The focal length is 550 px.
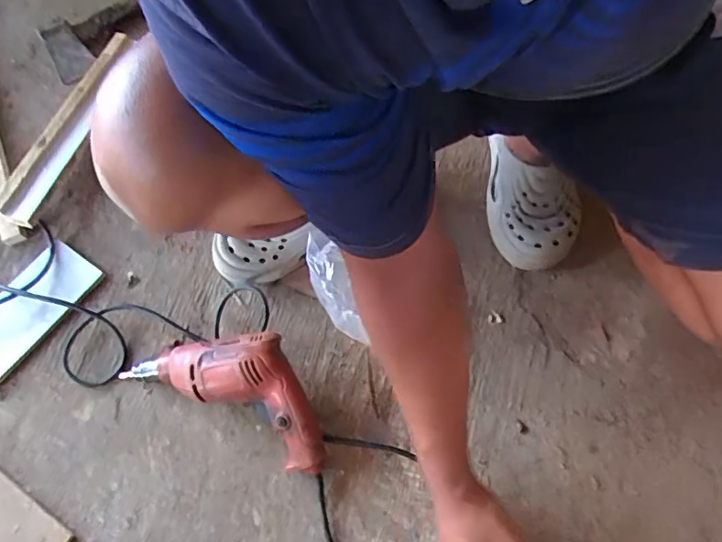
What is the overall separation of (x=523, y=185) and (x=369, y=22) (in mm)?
518

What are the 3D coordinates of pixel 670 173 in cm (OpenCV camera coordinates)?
(27.5, -8.7, 49.0)

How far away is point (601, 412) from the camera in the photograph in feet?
2.271

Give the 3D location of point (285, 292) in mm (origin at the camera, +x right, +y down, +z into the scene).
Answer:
(-107, 30, 777)

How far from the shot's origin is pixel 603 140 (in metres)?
0.519

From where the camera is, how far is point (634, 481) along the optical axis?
0.659 m

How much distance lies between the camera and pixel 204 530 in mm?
652

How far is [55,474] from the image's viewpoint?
2.241ft

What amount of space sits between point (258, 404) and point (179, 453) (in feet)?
0.406

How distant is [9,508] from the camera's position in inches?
26.43

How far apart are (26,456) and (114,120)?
0.551m

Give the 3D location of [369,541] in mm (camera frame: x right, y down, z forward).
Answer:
(10, 316, 643)

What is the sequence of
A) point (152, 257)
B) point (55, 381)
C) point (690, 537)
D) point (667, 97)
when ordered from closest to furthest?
point (667, 97), point (690, 537), point (55, 381), point (152, 257)

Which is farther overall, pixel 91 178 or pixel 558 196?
pixel 91 178

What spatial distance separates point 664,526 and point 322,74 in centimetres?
64.9

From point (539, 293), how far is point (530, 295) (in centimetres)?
1.4

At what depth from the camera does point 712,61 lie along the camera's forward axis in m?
0.478

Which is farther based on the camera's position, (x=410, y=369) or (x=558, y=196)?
(x=558, y=196)

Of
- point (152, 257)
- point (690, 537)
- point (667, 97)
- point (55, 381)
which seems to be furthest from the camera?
point (152, 257)

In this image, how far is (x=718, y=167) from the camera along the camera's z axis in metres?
0.471

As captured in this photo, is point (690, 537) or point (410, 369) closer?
point (410, 369)

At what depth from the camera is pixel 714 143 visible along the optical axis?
47.2 cm

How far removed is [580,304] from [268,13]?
0.633 m
